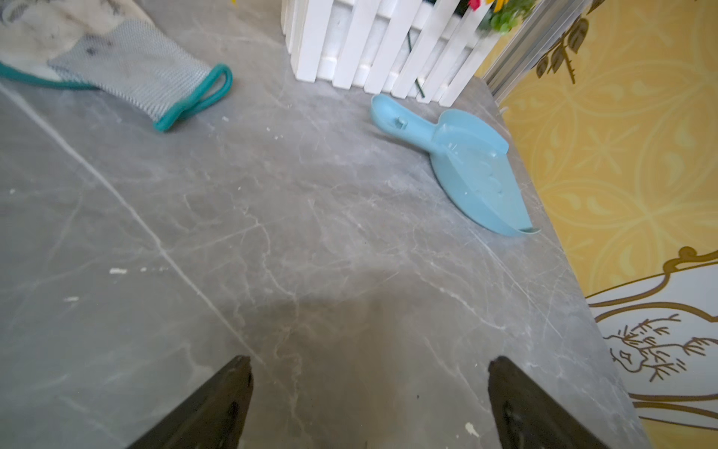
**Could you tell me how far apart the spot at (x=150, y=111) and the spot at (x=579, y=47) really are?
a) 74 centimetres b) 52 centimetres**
b) 52 centimetres

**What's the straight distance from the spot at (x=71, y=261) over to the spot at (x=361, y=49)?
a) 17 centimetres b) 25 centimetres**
b) 25 centimetres

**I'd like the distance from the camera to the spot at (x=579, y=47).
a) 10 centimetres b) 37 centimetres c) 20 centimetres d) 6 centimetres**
b) 37 centimetres

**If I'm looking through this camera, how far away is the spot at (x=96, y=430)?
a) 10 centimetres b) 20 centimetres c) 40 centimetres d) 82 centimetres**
a) 10 centimetres

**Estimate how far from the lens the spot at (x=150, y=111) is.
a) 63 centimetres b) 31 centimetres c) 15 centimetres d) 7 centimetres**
c) 15 centimetres

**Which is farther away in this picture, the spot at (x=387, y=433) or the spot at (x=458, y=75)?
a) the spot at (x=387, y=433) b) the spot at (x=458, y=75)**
b) the spot at (x=458, y=75)

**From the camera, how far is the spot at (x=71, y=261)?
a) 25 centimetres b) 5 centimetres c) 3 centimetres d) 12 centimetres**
d) 12 centimetres

